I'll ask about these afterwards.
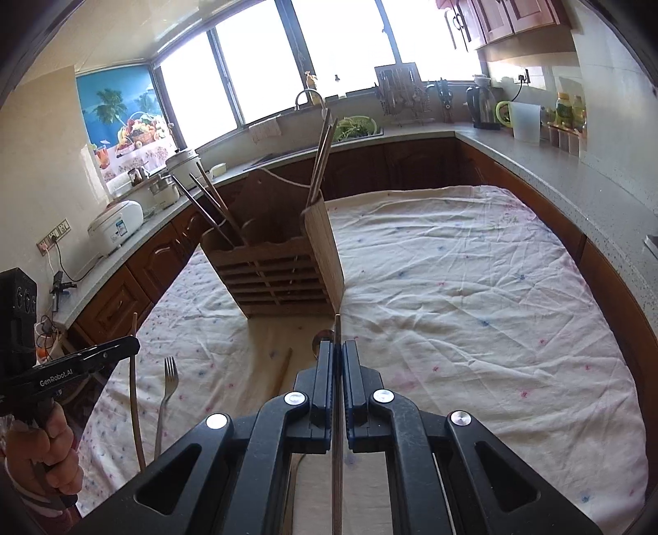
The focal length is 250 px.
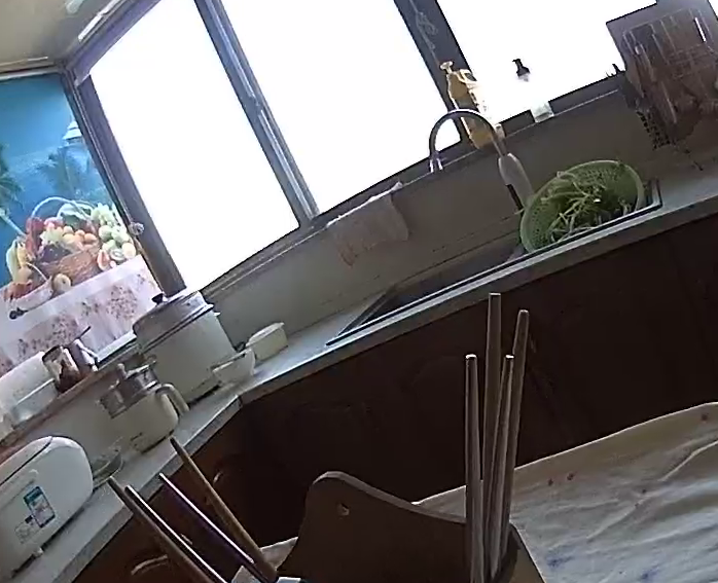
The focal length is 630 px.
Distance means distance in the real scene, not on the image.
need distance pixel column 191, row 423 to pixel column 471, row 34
About 134 cm.

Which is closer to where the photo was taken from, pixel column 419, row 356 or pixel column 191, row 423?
Pixel column 419, row 356.

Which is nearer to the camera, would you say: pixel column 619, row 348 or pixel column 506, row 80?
Pixel column 619, row 348.

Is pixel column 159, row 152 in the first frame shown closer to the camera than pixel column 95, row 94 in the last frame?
Yep.

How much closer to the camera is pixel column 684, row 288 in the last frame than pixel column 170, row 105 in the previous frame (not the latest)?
48 cm.

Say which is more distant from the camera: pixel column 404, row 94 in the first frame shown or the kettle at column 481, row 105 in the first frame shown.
Pixel column 404, row 94 in the first frame shown.

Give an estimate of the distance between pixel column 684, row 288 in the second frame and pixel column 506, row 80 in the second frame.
About 91 cm.

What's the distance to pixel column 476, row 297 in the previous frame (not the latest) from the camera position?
About 27 cm.

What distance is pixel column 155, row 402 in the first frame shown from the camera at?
About 26 cm.

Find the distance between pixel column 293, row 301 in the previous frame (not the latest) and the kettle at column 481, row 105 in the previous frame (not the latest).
About 127 cm.

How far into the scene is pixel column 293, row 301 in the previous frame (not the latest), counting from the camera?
About 31 cm.

